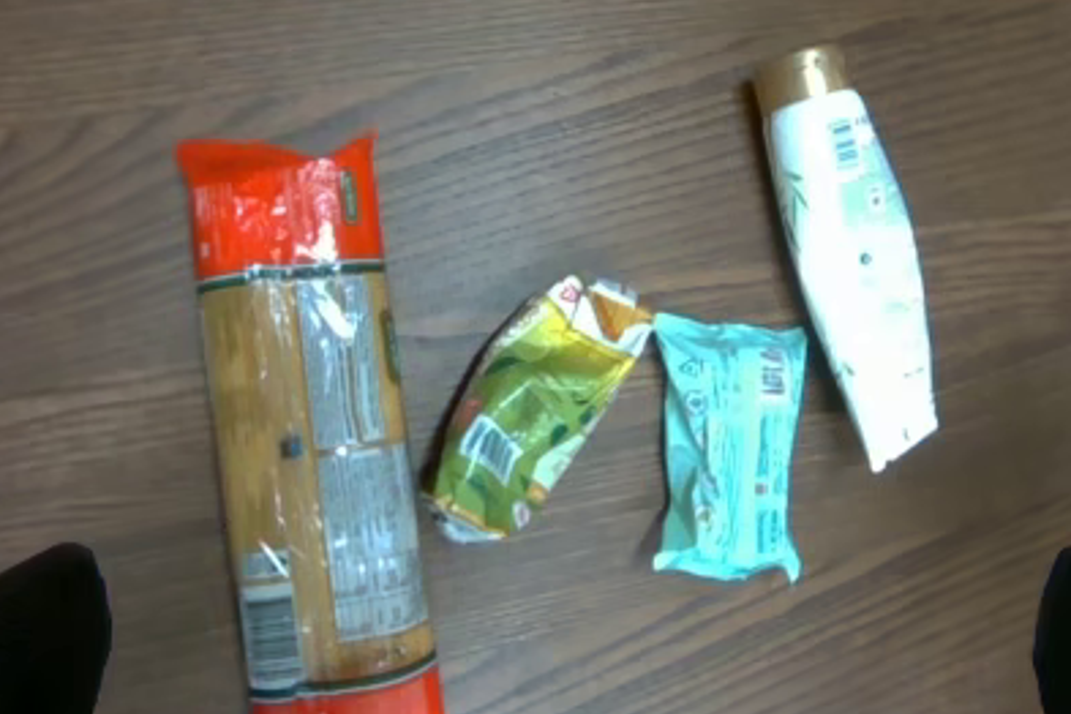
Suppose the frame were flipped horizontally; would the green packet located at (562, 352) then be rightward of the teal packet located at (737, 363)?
yes
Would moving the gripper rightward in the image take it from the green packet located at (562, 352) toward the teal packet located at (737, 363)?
yes
